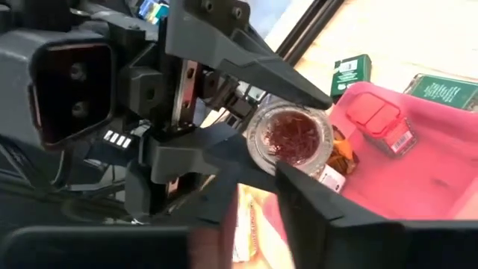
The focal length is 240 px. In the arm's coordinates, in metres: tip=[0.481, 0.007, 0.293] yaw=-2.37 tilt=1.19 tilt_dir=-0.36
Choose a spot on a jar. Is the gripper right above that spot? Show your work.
Jar: at (289, 128)
Going straight down, the gripper lands at: (436, 257)
Gap right in the image ≈ 0.015 m (as if seen from straight overhead; perspective puts the point's pixel left of the landing spot)
Gap up in the image ≈ 0.021 m
Image right, in the arm's axes = (cos(yaw), sin(yaw)) = (cos(-2.37), sin(-2.37)) = (-0.717, -0.697)
Image up, in the arm's axes = (-sin(yaw), cos(yaw)) = (0.697, -0.717)
Move = gap right × image right + gap up × image up = 0.015 × (-0.717, -0.697) + 0.021 × (0.697, -0.717) = (0.004, -0.026) m
New position = tip + move = (0.481, 0.007) + (0.004, -0.026) = (0.485, -0.019) m
Length of the move = √(0.004² + (-0.026)²) = 0.026 m
Lined up (within 0.02 m)? 0.026 ≥ 0.02, so no
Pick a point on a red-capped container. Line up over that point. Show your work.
Red-capped container: at (377, 116)
Going straight down, the gripper lands at: (436, 257)
Gap right in the image ≈ 0.016 m (as if seen from straight overhead; perspective puts the point's pixel left of the landing spot)
Gap up in the image ≈ 0.147 m
Image right, in the arm's axes = (cos(yaw), sin(yaw)) = (cos(-2.37), sin(-2.37)) = (-0.717, -0.697)
Image up, in the arm's axes = (-sin(yaw), cos(yaw)) = (0.697, -0.717)
Move = gap right × image right + gap up × image up = 0.016 × (-0.717, -0.697) + 0.147 × (0.697, -0.717) = (0.091, -0.117) m
New position = tip + move = (0.481, 0.007) + (0.091, -0.117) = (0.572, -0.110) m
Length of the move = √(0.091² + (-0.117)²) = 0.148 m
Already lined up (within 0.02 m)? 0.148 ≥ 0.02, so no
